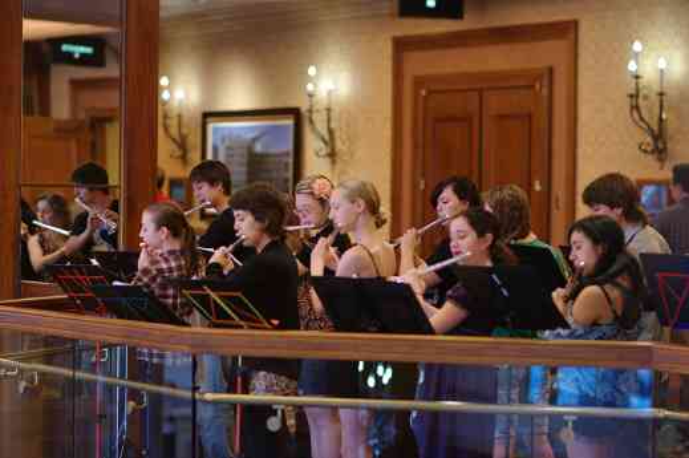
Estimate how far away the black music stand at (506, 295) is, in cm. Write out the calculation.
Edge pixels: (447, 297), (550, 294)
Physical size ≈ 32.4 cm
Size in the image = √((550 - 447)² + (297 - 294)²) = 103 px
Focal length ≈ 1730 px
Depth = focal length × physical size / size in the image = 1730 × 32.4 / 103 = 544.2 cm
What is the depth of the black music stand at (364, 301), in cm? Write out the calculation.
Edge pixels: (311, 278), (432, 333)
Physical size ≈ 41.9 cm
Size in the image = √((432 - 311)² + (333 - 278)²) = 133 px
Depth = focal length × physical size / size in the image = 1730 × 41.9 / 133 = 545.0 cm
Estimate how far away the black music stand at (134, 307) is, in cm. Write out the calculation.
Edge pixels: (91, 288), (187, 324)
Physical size ≈ 35.3 cm
Size in the image = √((187 - 91)² + (324 - 288)²) = 103 px
Depth = focal length × physical size / size in the image = 1730 × 35.3 / 103 = 592.9 cm
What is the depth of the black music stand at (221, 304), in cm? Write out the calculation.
Edge pixels: (180, 292), (273, 325)
Physical size ≈ 32.1 cm
Size in the image = √((273 - 180)² + (325 - 292)²) = 99 px
Depth = focal length × physical size / size in the image = 1730 × 32.1 / 99 = 560.9 cm
